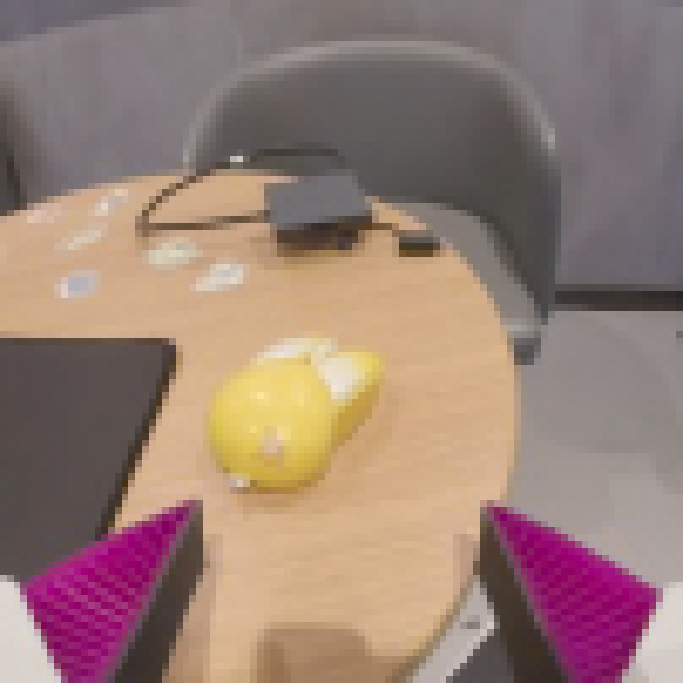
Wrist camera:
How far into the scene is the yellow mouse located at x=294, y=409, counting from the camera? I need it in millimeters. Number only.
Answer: 276
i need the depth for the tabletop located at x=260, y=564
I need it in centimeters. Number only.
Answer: 24.9
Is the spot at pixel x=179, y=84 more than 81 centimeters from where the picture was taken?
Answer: yes
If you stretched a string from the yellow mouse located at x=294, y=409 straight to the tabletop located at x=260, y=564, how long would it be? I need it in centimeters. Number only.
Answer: 7.4
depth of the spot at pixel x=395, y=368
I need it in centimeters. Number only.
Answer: 34.1
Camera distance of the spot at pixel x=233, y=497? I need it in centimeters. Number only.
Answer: 27.8
